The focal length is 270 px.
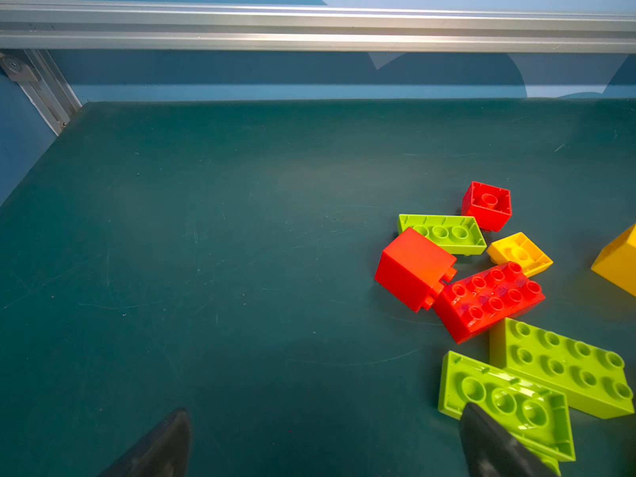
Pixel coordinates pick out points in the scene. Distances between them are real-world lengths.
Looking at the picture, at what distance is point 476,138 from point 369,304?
0.26 meters

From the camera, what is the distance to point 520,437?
126mm

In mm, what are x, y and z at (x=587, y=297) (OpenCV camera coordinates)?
(200, 40, 189)

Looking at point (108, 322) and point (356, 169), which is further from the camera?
point (356, 169)

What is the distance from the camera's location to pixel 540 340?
151mm

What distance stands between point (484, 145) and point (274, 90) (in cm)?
27.3

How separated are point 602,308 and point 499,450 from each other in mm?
197

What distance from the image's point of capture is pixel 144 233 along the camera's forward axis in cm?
22.3

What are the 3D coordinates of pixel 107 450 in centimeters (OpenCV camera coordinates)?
(-10.7, 10.1, 13.2)

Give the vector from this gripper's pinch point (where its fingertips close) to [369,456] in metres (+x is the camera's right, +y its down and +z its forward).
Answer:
(0.025, 0.048, 0.040)

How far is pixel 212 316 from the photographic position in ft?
0.58

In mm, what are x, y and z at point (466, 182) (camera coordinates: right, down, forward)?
(150, -52, 270)

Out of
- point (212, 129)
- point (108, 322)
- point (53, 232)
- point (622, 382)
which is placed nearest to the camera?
point (622, 382)

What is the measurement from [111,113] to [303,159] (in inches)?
9.86

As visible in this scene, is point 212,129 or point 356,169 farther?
point 212,129

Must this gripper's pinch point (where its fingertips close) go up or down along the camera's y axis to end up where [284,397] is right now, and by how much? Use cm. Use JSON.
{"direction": "down", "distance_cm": 2.7}

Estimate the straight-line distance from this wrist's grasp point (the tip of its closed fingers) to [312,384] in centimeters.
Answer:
6.6

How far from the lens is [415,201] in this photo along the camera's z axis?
0.25 m

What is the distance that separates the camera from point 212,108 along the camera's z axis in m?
0.35

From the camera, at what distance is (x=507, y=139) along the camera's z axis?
32.2 cm

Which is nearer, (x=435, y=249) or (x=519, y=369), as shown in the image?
(x=519, y=369)

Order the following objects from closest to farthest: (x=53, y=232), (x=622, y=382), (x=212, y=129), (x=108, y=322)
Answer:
(x=622, y=382)
(x=108, y=322)
(x=53, y=232)
(x=212, y=129)

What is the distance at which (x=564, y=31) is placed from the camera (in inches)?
12.72

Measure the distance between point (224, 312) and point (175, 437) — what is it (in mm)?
102

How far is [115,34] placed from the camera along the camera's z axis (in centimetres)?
29.1

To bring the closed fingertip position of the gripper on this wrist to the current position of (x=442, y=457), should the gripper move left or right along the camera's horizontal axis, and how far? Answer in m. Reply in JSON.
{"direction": "right", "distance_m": 0.064}

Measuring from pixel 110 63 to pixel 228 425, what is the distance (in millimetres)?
402
